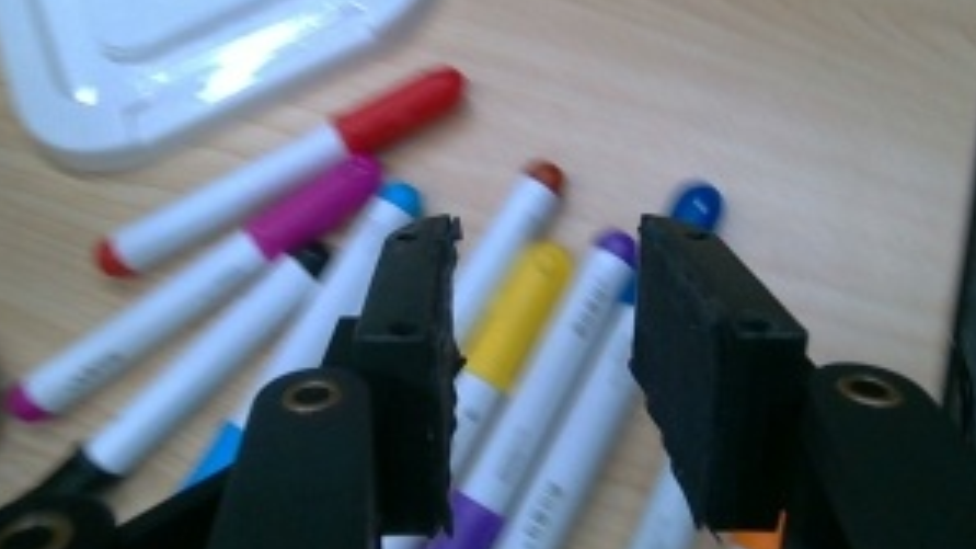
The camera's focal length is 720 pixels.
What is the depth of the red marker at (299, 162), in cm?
23.9
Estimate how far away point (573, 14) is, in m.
0.266
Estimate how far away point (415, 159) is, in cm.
25.0
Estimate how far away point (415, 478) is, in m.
0.076
